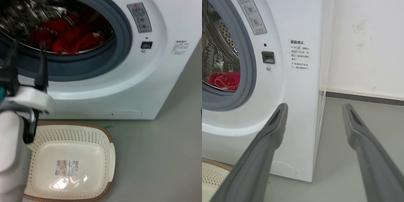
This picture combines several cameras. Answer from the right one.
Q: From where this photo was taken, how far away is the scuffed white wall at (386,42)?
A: Roughly 68.8 centimetres.
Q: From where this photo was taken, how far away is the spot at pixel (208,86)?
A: Roughly 47.1 centimetres.
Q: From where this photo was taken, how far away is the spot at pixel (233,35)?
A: Roughly 25.0 centimetres.
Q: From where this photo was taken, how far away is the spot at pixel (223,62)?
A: Roughly 70.1 centimetres.
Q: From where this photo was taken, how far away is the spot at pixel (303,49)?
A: Roughly 21.8 centimetres.
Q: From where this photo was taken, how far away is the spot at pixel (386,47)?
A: Roughly 70.3 centimetres.
